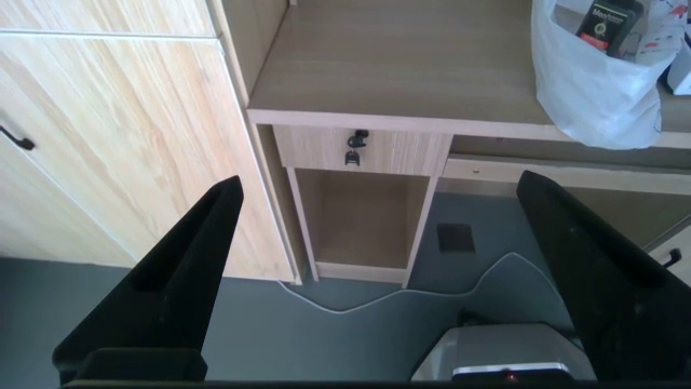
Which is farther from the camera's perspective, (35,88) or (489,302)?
(489,302)

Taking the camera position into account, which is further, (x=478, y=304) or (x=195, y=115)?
(x=478, y=304)

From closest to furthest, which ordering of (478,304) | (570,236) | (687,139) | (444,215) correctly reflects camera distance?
(570,236)
(687,139)
(478,304)
(444,215)

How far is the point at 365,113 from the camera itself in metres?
0.520

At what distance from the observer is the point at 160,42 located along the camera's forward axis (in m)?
0.452

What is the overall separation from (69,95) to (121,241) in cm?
46.8

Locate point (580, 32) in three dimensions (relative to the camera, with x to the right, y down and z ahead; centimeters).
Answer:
(38.4, -27.3, 56.1)

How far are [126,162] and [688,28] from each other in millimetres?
919

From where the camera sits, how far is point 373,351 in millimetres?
977

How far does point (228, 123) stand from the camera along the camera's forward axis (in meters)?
0.553

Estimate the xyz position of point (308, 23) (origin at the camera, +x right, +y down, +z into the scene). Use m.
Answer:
(-0.064, -0.345, 0.677)

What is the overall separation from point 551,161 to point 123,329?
659mm

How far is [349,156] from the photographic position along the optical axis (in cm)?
57.9

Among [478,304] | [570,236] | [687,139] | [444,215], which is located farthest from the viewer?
[444,215]

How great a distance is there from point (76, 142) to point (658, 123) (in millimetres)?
918

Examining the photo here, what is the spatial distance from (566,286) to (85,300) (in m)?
1.310

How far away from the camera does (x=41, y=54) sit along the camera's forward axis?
48.1cm

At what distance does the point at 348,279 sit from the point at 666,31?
0.885 meters

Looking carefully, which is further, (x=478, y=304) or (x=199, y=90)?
(x=478, y=304)

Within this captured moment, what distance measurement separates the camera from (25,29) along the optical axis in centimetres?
45.4

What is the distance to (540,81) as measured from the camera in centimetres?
52.1

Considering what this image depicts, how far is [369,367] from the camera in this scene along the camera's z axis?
0.954 meters

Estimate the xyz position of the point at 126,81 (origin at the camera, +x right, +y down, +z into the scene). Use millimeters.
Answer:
(-305, -173, 503)
